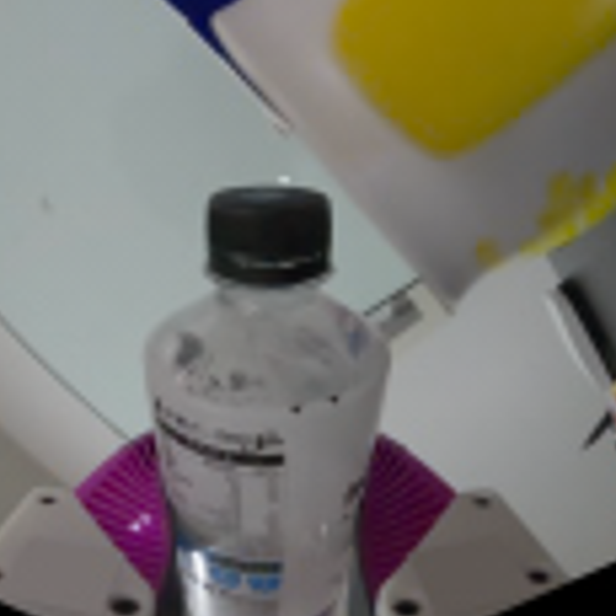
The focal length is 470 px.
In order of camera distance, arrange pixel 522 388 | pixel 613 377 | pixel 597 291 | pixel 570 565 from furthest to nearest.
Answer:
pixel 570 565 → pixel 522 388 → pixel 613 377 → pixel 597 291

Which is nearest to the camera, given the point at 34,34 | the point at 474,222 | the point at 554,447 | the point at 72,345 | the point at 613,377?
the point at 474,222

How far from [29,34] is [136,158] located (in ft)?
1.07

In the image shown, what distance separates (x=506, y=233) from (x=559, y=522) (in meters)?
2.40

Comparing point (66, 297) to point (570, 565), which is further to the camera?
point (570, 565)

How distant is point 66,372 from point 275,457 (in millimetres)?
1127

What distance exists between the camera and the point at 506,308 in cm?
131.2

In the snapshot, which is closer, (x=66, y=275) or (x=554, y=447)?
(x=66, y=275)

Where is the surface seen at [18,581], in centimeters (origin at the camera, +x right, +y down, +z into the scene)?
(-5.3, 5.6, 6.5)

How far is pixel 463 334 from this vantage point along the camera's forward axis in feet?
4.45

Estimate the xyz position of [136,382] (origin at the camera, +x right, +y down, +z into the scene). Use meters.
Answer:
(-0.388, 0.181, 1.021)

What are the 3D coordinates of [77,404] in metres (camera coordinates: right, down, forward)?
(-0.821, 0.374, 1.536)

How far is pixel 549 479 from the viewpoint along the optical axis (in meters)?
1.67

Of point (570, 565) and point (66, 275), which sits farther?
point (570, 565)

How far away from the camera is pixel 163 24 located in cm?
60.8

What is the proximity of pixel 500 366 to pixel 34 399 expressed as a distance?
1661mm

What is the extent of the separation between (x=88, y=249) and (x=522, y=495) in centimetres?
184.1

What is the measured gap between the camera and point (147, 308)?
898mm

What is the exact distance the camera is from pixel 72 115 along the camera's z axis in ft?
2.30

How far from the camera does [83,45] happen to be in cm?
63.2

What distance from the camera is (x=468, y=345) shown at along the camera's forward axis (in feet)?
4.50

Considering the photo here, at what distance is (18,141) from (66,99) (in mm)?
153

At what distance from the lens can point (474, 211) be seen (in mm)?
65
